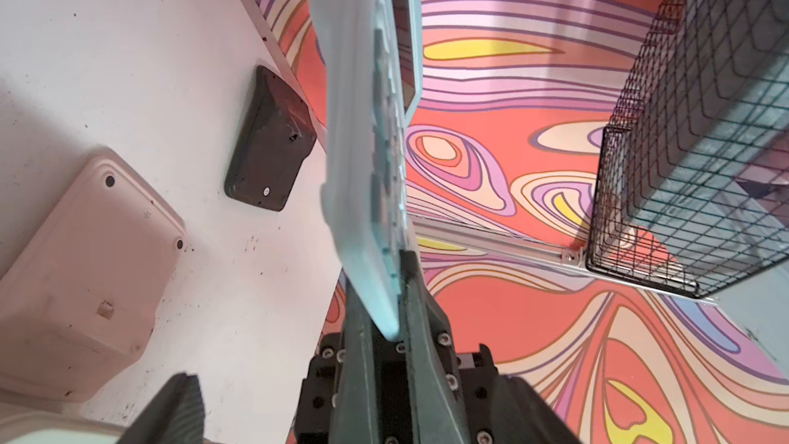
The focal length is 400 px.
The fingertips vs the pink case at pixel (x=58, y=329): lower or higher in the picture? lower
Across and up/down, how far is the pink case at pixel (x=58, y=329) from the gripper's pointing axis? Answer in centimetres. 20.1 left, 11.3 down
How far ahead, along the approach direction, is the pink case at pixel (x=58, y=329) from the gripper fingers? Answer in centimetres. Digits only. 12.6
